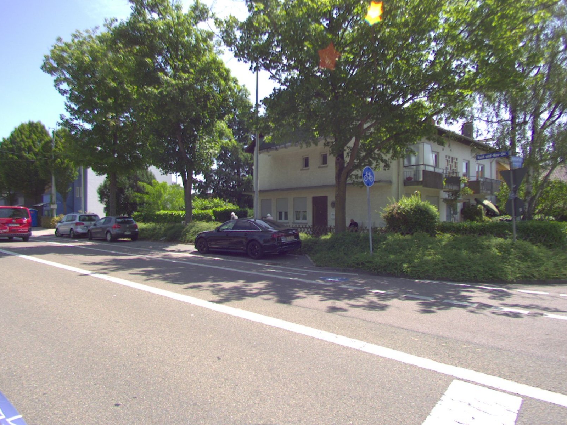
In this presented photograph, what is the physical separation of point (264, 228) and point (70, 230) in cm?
1768

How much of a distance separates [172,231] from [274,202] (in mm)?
8632

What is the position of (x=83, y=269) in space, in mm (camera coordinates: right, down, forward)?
(-5273, 1463, 9050)

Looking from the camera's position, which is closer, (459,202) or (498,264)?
(498,264)

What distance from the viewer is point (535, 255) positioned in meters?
9.79

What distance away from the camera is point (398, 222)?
52.1 ft

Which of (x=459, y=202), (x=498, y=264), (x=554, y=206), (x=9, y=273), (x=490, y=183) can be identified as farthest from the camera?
(x=490, y=183)

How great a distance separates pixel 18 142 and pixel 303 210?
40.5 meters

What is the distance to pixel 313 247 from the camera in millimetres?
13830

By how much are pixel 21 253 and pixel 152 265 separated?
22.1ft

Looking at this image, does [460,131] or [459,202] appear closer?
[460,131]

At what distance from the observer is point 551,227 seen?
14.5 metres

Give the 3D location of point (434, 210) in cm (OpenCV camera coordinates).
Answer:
(641, -8, 1541)

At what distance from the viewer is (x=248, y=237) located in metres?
13.0

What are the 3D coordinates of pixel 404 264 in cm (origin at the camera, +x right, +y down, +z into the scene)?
(326, 136, 977)

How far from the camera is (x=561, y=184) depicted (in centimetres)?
1863

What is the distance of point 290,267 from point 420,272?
149 inches

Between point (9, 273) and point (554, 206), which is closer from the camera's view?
point (9, 273)

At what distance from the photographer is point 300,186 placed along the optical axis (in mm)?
24180

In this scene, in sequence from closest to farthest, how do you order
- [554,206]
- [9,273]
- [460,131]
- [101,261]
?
[9,273], [101,261], [460,131], [554,206]

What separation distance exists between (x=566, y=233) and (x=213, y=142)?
17.3 meters

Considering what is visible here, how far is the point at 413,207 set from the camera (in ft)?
51.3

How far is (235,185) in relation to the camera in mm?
43028
